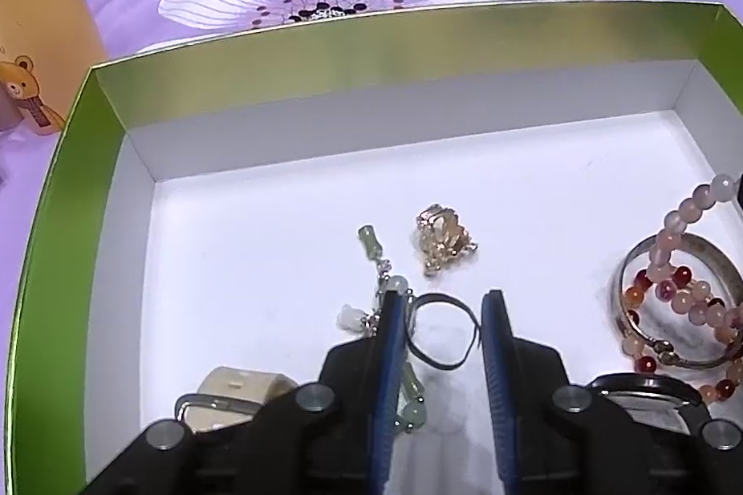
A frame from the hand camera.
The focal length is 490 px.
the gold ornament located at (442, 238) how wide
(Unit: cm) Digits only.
2.0

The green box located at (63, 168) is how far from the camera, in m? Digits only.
0.125

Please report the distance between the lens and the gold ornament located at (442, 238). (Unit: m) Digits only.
0.183

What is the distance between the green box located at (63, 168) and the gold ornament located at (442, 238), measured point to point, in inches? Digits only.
5.4

